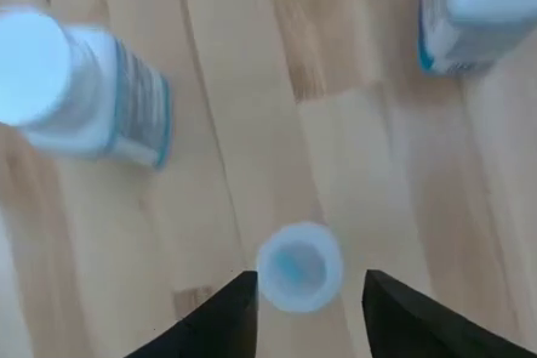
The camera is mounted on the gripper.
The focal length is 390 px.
Determine the lateral and vertical displacement of the end effector required to align it with the white-capped bottle near (x=57, y=80) in the gripper frame.
A: 8.1 cm right, then 5.4 cm up
B: 8.1 cm right, then 5.4 cm down
C: 8.1 cm left, then 5.4 cm down
D: 8.1 cm left, then 5.4 cm up
D
How much approach distance remains between the fingertips and the white-capped bottle near (x=57, y=80)?
A: 9.0 cm
B: 3.8 cm
C: 13.8 cm
D: 5.9 cm
B
